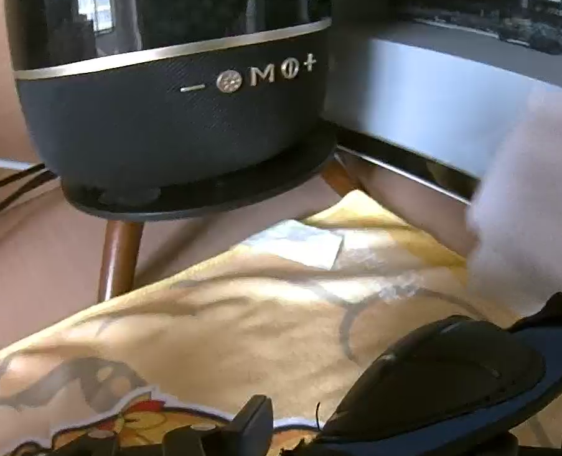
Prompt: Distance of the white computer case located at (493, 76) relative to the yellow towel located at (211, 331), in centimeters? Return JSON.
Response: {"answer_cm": 23.2}

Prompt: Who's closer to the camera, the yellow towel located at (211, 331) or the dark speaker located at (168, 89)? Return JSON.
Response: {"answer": "dark speaker"}

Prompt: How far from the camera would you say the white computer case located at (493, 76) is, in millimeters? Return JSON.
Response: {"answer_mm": 269}

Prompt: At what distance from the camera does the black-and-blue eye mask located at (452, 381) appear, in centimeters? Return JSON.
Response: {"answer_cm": 10.3}

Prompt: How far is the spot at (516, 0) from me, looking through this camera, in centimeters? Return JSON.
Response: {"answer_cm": 33.3}

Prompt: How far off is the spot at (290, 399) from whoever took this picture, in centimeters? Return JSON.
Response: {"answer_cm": 20.2}

